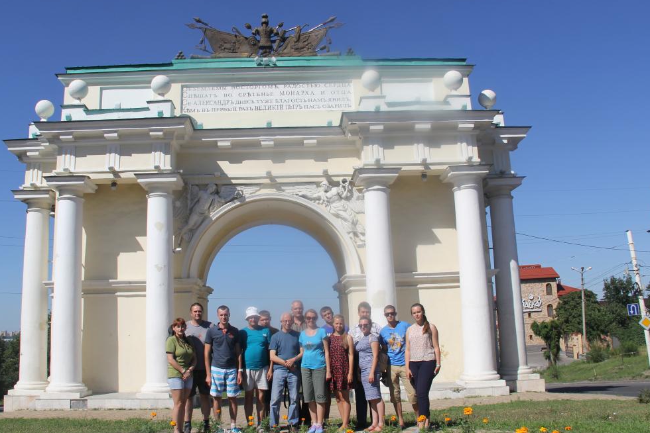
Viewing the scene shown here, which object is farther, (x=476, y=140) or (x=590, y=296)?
(x=590, y=296)

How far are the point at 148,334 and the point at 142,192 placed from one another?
12.2ft

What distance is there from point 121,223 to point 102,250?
32.6 inches

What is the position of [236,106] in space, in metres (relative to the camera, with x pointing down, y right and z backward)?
(-2.93, -2.35, -16.44)

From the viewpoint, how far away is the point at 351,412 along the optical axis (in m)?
12.7

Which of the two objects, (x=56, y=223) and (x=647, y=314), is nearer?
(x=56, y=223)

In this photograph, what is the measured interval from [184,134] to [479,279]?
7940 millimetres

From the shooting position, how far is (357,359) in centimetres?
907

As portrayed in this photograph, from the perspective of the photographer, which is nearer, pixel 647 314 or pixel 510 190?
pixel 510 190

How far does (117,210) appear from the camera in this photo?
623 inches

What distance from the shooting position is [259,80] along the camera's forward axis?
16.6m

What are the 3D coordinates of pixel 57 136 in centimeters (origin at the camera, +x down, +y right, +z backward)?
(-196, -649, -1488)

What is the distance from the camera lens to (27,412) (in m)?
13.7

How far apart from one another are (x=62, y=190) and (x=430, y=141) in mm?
9121

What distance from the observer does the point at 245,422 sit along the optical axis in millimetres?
10595

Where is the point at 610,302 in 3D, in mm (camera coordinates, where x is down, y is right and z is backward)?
(9460, 31212, -69678)

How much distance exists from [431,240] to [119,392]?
8.64m

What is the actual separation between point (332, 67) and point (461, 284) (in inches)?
259

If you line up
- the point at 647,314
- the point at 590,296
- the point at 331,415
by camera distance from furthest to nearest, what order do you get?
the point at 590,296
the point at 647,314
the point at 331,415

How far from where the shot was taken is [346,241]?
15803 millimetres

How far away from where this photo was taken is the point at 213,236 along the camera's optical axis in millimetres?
16583

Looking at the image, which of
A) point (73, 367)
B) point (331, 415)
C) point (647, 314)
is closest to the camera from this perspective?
point (331, 415)

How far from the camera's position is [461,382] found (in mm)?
14927
